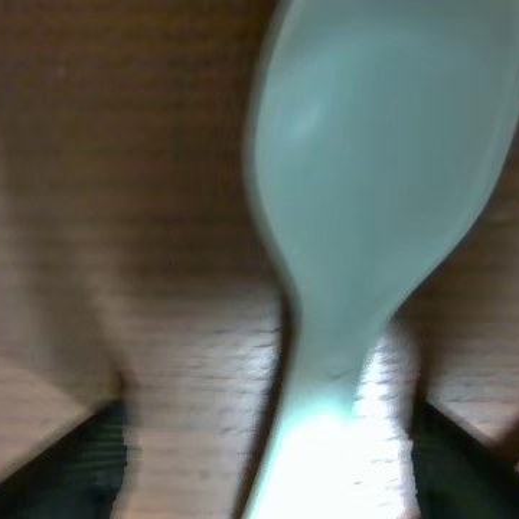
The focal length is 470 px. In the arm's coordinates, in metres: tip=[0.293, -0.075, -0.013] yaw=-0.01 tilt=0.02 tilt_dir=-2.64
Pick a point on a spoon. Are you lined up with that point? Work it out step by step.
Spoon: pixel (389, 92)
Where the gripper would land: (258, 423)
Offset right in the image ~ 0.017 m
Offset up in the image ~ 0.065 m
Image right, in the arm's axes = (cos(yaw), sin(yaw)) = (cos(-0.01), sin(-0.01)) = (1.000, -0.010)
Image up, in the arm's axes = (-sin(yaw), cos(yaw)) = (0.010, 1.000)
Move = offset right * image right + offset up * image up = 0.017 * (1.000, -0.010) + 0.065 * (0.010, 1.000) = (0.018, 0.065) m
New position = tip + move = (0.293, -0.075) + (0.018, 0.065) = (0.311, -0.010) m
Distance to move = sqrt(0.018**2 + 0.065**2) = 0.067 m
Lined up (within 0.02 m)? 0.067 >= 0.02, so no
